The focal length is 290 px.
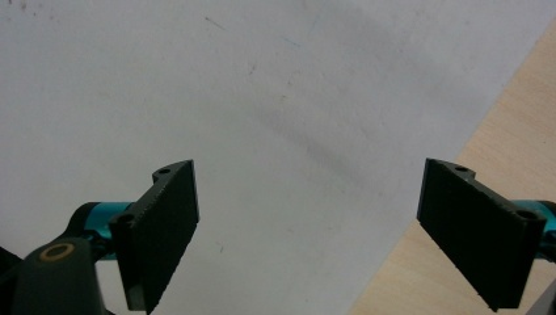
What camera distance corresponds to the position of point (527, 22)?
16.7 cm

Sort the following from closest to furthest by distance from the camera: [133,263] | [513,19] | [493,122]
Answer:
1. [133,263]
2. [513,19]
3. [493,122]

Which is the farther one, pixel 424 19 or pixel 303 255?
pixel 303 255

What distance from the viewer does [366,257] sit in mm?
198

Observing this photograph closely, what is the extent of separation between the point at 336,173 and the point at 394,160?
38 millimetres

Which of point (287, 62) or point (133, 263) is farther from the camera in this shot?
point (287, 62)

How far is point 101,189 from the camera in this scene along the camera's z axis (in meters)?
0.214

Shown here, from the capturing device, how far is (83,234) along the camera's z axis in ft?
0.242

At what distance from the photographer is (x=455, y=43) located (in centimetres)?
17.3

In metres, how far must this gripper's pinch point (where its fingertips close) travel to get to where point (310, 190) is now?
0.086

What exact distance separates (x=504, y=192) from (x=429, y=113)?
0.284 feet

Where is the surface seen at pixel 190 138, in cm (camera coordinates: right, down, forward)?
(-6.1, -1.3, 20.0)

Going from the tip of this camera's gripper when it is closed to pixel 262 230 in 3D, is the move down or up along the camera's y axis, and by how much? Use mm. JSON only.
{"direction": "down", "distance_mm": 46}

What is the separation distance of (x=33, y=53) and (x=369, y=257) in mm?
281

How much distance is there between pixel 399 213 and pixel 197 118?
0.152m

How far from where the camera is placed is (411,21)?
0.174 metres

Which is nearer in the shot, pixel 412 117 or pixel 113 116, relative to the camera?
pixel 412 117

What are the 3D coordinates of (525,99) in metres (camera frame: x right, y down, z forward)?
(0.166, -0.039, 0.189)

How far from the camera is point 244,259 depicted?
208 mm

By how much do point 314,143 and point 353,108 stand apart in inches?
1.34

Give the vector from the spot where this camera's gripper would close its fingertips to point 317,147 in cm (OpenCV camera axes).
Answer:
(1.8, -1.3, 7.9)

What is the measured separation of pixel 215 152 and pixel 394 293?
0.173 m

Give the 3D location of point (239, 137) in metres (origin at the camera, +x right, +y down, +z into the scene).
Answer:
(-0.026, -0.014, 0.196)

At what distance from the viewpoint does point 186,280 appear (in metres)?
0.216

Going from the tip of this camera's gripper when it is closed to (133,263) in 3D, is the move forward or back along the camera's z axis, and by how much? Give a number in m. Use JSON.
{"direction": "back", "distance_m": 0.047}

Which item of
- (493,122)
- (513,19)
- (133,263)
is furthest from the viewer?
(493,122)

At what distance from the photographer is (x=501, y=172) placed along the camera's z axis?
0.199 meters
